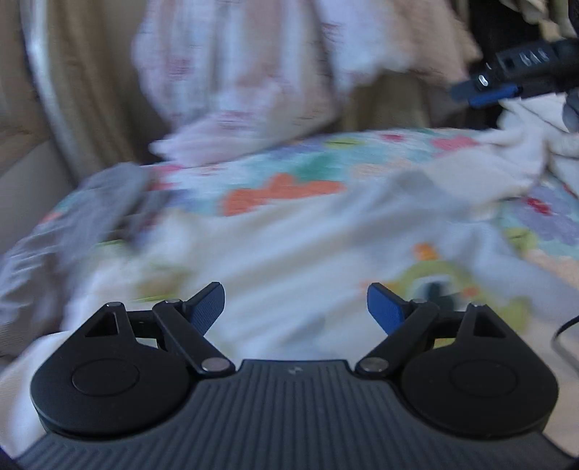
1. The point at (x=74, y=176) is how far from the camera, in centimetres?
70.9 centimetres
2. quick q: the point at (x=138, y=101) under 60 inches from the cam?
yes
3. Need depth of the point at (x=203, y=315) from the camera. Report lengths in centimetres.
10.7 centimetres
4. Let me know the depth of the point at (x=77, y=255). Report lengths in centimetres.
29.1 centimetres
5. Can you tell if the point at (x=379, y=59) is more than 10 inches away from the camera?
yes
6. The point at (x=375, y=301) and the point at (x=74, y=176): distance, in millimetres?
1012 millimetres
